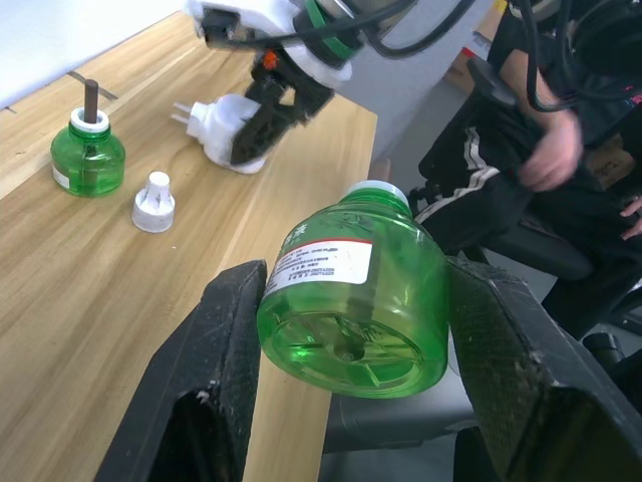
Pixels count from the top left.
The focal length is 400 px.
Suppose the white cap at (152, 215) gets nudged to the left in the picture; would it end up more centred?
[1] no [2] yes
Answer: [1]
In a right-to-left scan of the image, is the green liquid bottle at (87, 155) met before or after the midpoint?
[1] before [2] after
Answer: [2]
